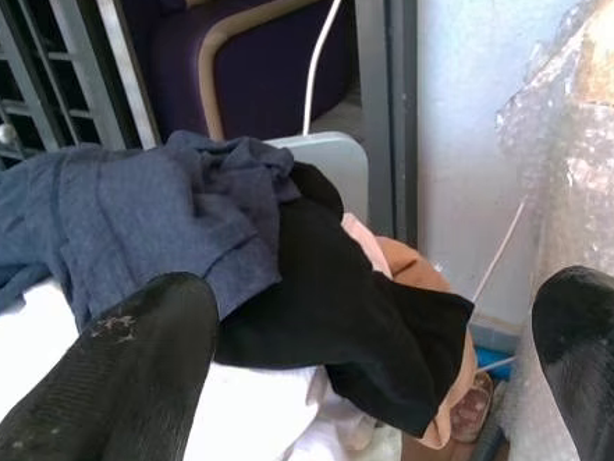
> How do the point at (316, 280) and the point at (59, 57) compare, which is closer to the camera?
the point at (316, 280)
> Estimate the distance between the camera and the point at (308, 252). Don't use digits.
twenty-seven centimetres
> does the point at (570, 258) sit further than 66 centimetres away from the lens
no
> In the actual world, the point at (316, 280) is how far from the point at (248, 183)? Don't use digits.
six centimetres
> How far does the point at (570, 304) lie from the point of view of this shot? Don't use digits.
nine centimetres
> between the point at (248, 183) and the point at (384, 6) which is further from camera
the point at (384, 6)
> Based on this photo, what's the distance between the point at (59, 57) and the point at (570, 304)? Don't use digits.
one hundred thirty-five centimetres
